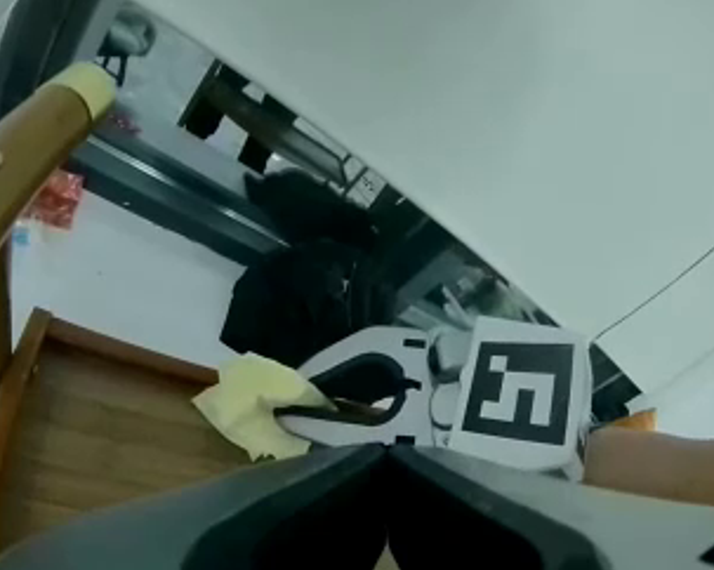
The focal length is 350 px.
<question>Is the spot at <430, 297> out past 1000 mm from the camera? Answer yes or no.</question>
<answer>yes</answer>
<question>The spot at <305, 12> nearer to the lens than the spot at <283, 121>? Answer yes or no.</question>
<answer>yes</answer>
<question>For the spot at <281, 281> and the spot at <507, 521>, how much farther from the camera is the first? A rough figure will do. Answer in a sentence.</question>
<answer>The additional distance from the camera to the spot at <281, 281>, beyond the spot at <507, 521>, is 613 mm.</answer>
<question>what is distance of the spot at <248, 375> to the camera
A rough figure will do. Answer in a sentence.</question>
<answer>The distance from the camera to the spot at <248, 375> is 224 mm.</answer>
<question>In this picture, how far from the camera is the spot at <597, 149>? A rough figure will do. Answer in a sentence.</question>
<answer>In this image, the depth of the spot at <597, 149> is roughly 599 mm.</answer>
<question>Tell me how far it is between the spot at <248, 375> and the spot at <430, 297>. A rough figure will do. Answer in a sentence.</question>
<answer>The distance of the spot at <248, 375> from the spot at <430, 297> is about 1113 mm.</answer>
